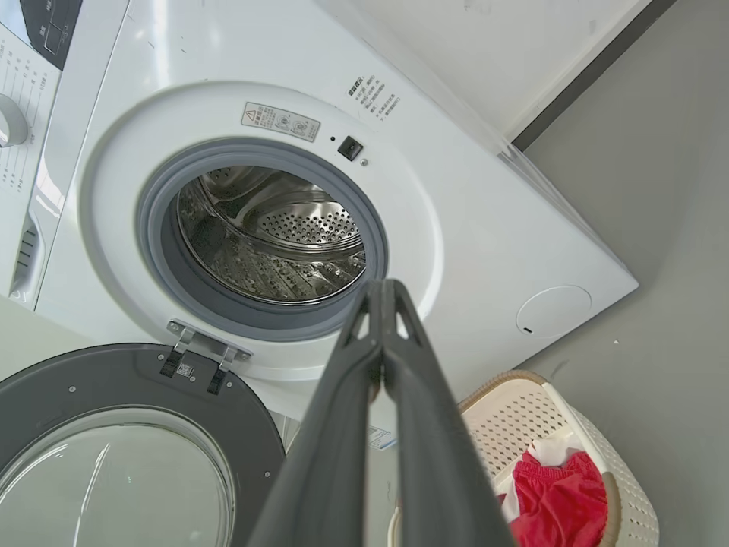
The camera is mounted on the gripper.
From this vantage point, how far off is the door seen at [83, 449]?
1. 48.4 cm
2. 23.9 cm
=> 1
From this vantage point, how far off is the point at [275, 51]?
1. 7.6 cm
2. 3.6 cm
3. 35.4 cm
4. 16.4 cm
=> 3
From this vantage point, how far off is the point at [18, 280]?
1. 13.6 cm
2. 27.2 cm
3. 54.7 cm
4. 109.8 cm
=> 3
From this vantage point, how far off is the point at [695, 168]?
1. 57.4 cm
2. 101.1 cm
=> 1
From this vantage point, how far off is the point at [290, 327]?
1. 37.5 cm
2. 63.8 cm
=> 2
